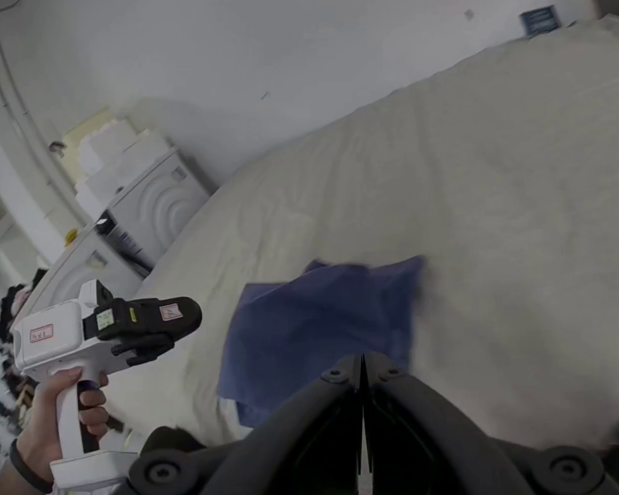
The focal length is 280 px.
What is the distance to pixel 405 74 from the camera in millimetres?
1010

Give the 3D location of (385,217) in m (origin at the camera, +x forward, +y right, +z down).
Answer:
(0.398, 0.109, -0.043)

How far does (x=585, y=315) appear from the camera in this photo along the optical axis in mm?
145

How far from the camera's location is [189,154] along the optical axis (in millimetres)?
1584

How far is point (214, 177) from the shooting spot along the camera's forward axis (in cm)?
165.3

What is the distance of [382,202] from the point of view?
1.410 ft

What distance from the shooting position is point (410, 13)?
829 mm

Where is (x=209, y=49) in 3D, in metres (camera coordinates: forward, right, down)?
(1.136, -0.538, -0.942)

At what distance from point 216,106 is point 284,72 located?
423 mm

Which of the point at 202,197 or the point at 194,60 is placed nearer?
the point at 194,60

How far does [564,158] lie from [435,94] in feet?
1.719

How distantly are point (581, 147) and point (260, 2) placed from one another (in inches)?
51.90

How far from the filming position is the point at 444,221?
0.319 m

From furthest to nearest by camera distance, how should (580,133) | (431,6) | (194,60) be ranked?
(194,60) > (431,6) > (580,133)

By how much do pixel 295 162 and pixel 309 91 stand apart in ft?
1.666

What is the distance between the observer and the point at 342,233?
435mm

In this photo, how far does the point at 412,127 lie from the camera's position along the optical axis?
22.61 inches

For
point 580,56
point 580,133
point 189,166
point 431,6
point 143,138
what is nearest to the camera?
point 580,133

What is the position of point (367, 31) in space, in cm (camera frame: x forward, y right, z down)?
(93.2, 19.8, -88.7)

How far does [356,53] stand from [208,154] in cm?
98.6

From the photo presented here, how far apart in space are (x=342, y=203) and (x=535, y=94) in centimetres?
45.3

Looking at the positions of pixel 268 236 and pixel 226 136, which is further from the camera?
pixel 226 136

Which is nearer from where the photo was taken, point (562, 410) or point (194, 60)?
point (562, 410)
